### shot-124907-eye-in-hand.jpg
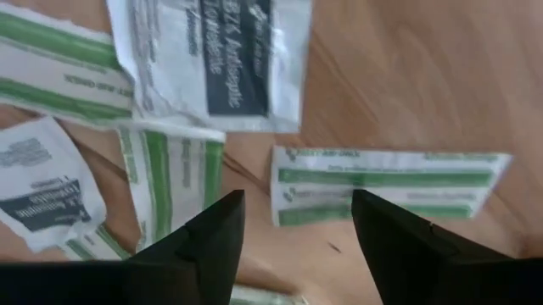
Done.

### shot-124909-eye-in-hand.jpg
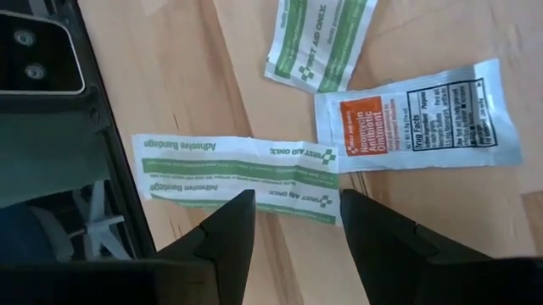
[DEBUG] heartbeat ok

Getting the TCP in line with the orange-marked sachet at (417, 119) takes thirty-seven millimetres to the right and thirty-four millimetres up.
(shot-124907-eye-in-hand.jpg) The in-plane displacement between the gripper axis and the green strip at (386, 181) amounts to thirty-five millimetres to the right and four millimetres up.
